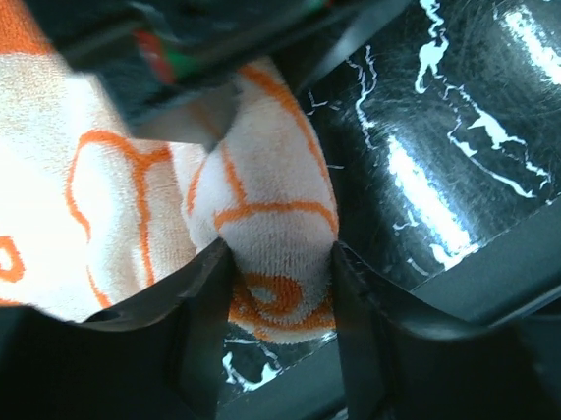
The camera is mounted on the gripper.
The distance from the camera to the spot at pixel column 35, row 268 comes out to 17.8 centimeters.
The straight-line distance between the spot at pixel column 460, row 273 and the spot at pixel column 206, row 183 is 11.7 centimeters.
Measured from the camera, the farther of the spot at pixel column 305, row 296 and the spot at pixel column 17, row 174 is the spot at pixel column 17, row 174.
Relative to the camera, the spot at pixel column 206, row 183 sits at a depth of 12.6 centimeters.
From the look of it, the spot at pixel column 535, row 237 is 16.0 centimeters from the camera.
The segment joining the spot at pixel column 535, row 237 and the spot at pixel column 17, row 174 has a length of 22.9 centimeters.
